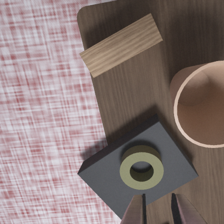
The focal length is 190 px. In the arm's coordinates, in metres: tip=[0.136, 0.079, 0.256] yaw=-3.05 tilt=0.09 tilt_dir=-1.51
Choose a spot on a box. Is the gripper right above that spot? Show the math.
Box: pixel (111, 156)
Going straight down, the gripper lands at: (145, 108)
Offset right in the picture ≈ -0.050 m
Offset up in the picture ≈ -0.059 m
Picture right, in the arm's axes = (cos(yaw), sin(yaw)) = (cos(-3.05), sin(-3.05)) = (-0.996, -0.091)
Picture up, in the arm's axes = (-sin(yaw), cos(yaw)) = (0.091, -0.996)
Move = offset right · picture right + offset up · picture up = -0.050 · (-0.996, -0.091) + (-0.059) · (0.091, -0.996) = (0.044, 0.063) m
New position = tip + move = (0.136, 0.079) + (0.044, 0.063) = (0.180, 0.142) m
Length of the move = √(0.044² + 0.063²) = 0.077 m
Lined up (within 0.02 m)? 0.077 ≥ 0.02, so no
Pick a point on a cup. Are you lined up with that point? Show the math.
Cup: pixel (217, 102)
Going straight down, the gripper lands at: (145, 108)
Offset right in the picture ≈ 0.092 m
Offset up in the picture ≈ 0.016 m
Picture right, in the arm's axes = (cos(yaw), sin(yaw)) = (cos(-3.05), sin(-3.05)) = (-0.996, -0.091)
Picture up, in the arm's axes = (-sin(yaw), cos(yaw)) = (0.091, -0.996)
Move = offset right · picture right + offset up · picture up = 0.092 · (-0.996, -0.091) + 0.016 · (0.091, -0.996) = (-0.090, -0.024) m
New position = tip + move = (0.136, 0.079) + (-0.090, -0.024) = (0.046, 0.055) m
Length of the move = √((-0.090)² + (-0.024)²) = 0.093 m
Lined up (within 0.02 m)? 0.093 ≥ 0.02, so no
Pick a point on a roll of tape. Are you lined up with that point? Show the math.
Roll of tape: pixel (144, 177)
Going straight down, the gripper lands at: (145, 108)
Offset right in the picture ≈ -0.004 m
Offset up in the picture ≈ -0.087 m
Picture right, in the arm's axes = (cos(yaw), sin(yaw)) = (cos(-3.05), sin(-3.05)) = (-0.996, -0.091)
Picture up, in the arm's axes = (-sin(yaw), cos(yaw)) = (0.091, -0.996)
Move = offset right · picture right + offset up · picture up = -0.004 · (-0.996, -0.091) + (-0.087) · (0.091, -0.996) = (-0.004, 0.087) m
New position = tip + move = (0.136, 0.079) + (-0.004, 0.087) = (0.132, 0.166) m
Length of the move = √((-0.004)² + 0.087²) = 0.087 m
Lined up (within 0.02 m)? 0.087 ≥ 0.02, so no
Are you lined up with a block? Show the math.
Block: pixel (122, 45)
Going straight down, the gripper lands at: (145, 108)
Offset right in the picture ≈ -0.027 m
Offset up in the picture ≈ 0.086 m
Picture right, in the arm's axes = (cos(yaw), sin(yaw)) = (cos(-3.05), sin(-3.05)) = (-0.996, -0.091)
Picture up, in the arm's axes = (-sin(yaw), cos(yaw)) = (0.091, -0.996)
Move = offset right · picture right + offset up · picture up = -0.027 · (-0.996, -0.091) + 0.086 · (0.091, -0.996) = (0.035, -0.083) m
New position = tip + move = (0.136, 0.079) + (0.035, -0.083) = (0.171, -0.004) m
Length of the move = √(0.035² + (-0.083)²) = 0.090 m
Lined up (within 0.02 m)? 0.090 ≥ 0.02, so no
